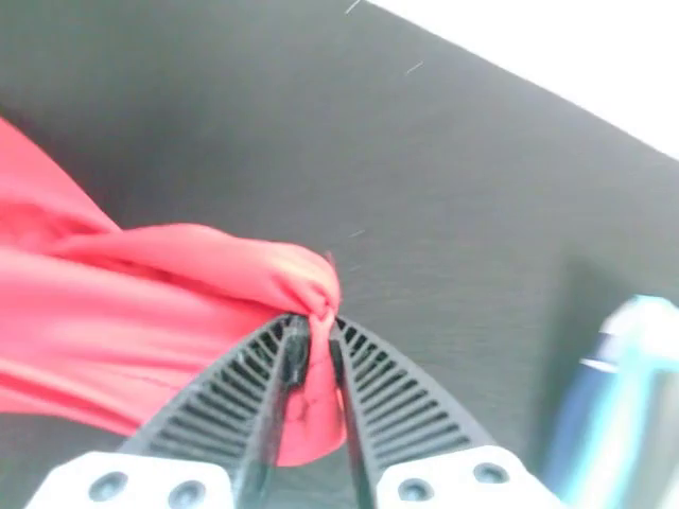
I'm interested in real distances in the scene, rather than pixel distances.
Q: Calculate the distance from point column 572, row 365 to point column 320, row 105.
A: 22.2 cm
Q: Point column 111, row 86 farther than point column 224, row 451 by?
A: 20.3 cm
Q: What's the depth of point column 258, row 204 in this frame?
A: 28.6 cm
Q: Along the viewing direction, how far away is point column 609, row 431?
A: 23.5 cm
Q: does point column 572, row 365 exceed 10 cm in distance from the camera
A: Yes
